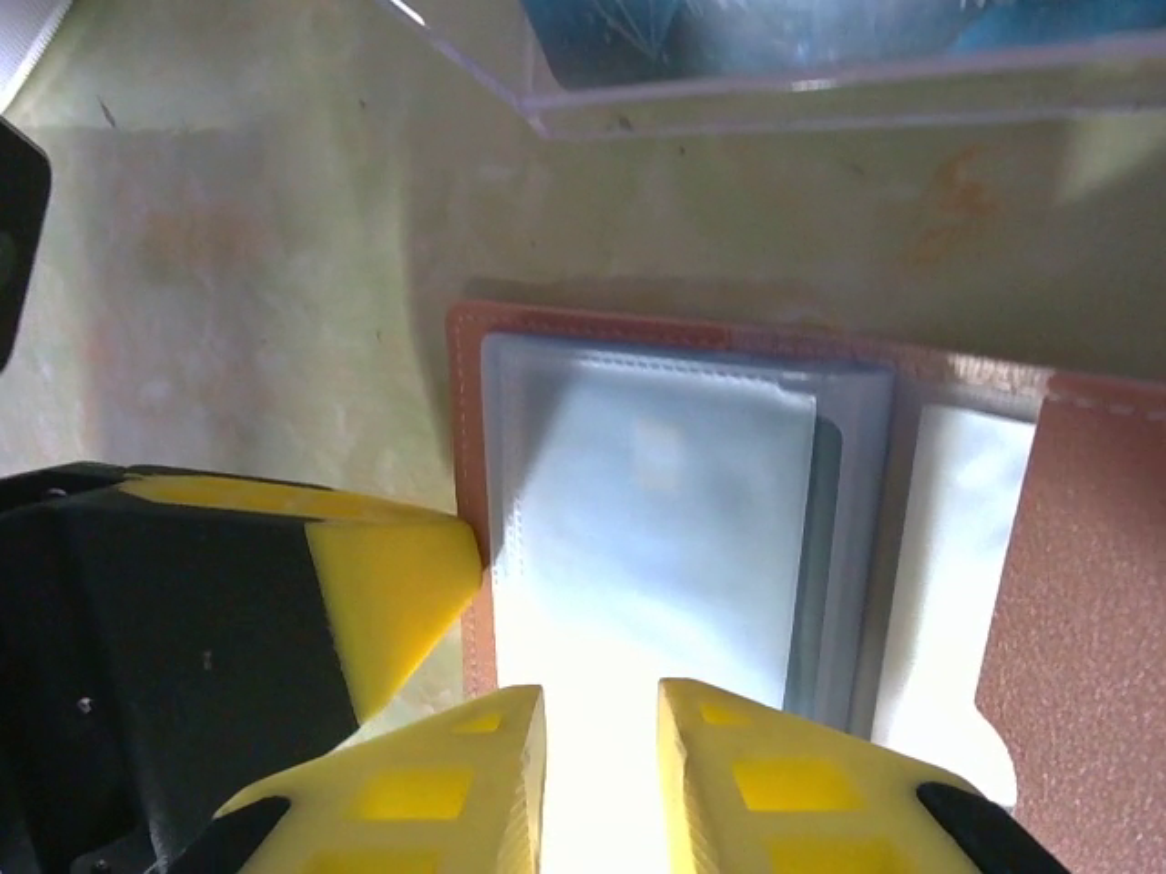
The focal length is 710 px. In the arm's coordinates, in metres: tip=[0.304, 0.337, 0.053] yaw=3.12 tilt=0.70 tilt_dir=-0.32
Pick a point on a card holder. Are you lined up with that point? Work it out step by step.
Card holder: pixel (1075, 647)
Going straight down, the gripper lands at: (691, 643)
Error right in the image: about 0.048 m
Error up in the image: about 0.014 m
Image right, in the arm's axes = (cos(yaw), sin(yaw)) = (cos(3.12), sin(3.12)) = (-1.000, 0.022)
Image up, in the arm's axes = (-sin(yaw), cos(yaw)) = (-0.022, -1.000)
Move = error right * image right + error up * image up = 0.048 * (-1.000, 0.022) + 0.014 * (-0.022, -1.000) = (-0.048, -0.013) m
New position = tip + move = (0.304, 0.337) + (-0.048, -0.013) = (0.256, 0.324) m
Length of the move = sqrt((-0.048)^2 + (-0.013)^2) = 0.050 m
Lined up (within 0.02 m)? 0.050 >= 0.02, so no
